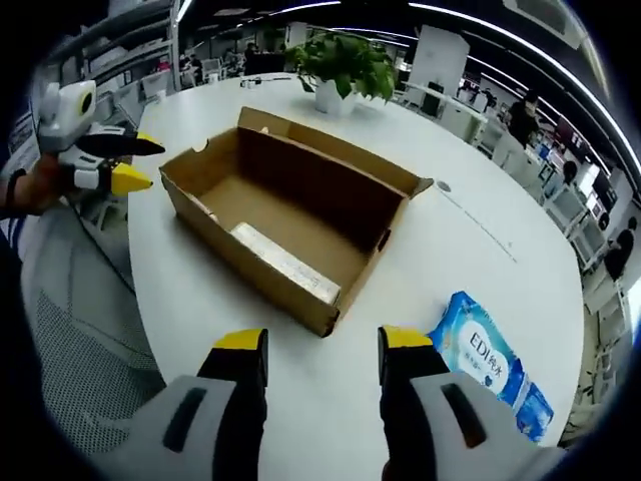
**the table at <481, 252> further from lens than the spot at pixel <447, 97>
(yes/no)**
no

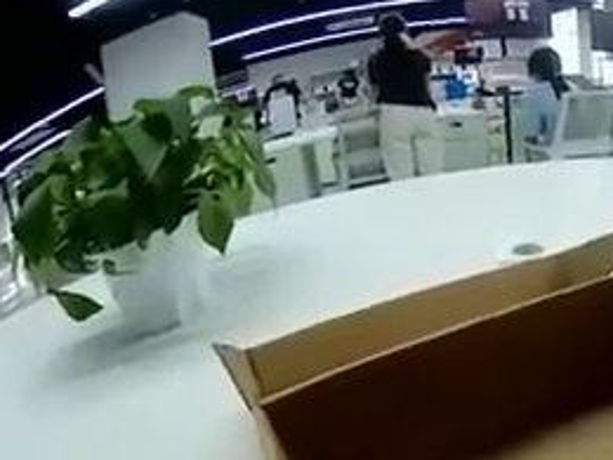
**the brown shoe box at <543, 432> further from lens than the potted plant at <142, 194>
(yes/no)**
no

